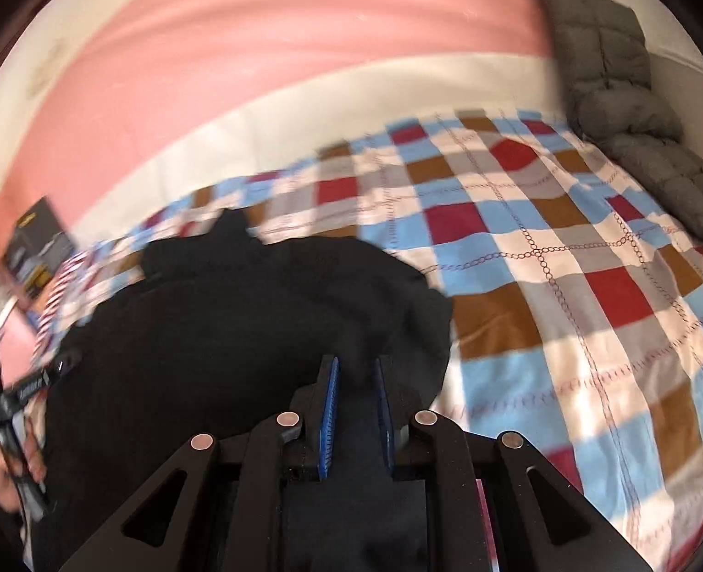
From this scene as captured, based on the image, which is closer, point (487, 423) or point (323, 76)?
point (487, 423)

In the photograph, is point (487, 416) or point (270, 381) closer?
point (270, 381)

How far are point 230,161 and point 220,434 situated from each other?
0.600m

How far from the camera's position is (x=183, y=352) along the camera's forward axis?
0.465 ft

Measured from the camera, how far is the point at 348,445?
11.2 cm

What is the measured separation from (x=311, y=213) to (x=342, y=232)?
0.076 metres

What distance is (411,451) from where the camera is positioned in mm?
66

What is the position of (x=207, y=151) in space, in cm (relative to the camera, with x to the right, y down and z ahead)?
(-32.8, -30.8, 52.9)

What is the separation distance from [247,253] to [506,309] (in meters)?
0.248

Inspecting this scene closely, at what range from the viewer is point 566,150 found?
0.376 meters

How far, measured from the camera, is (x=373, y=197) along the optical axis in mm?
397

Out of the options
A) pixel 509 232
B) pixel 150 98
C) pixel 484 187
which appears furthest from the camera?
pixel 150 98

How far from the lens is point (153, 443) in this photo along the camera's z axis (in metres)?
0.112

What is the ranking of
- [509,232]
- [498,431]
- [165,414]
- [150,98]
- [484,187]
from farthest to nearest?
[150,98] > [484,187] > [509,232] > [498,431] > [165,414]

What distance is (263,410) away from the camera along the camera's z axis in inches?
4.94

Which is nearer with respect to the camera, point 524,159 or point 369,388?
point 369,388

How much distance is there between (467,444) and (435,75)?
616 millimetres

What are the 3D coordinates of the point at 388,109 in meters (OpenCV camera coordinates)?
(0.074, -0.362, 0.496)

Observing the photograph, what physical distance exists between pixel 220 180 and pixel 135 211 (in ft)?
0.987

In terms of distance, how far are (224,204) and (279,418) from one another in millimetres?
519

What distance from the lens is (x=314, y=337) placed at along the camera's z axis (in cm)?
14.4

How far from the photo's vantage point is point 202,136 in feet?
1.652

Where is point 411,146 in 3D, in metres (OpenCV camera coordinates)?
(0.108, -0.255, 0.465)
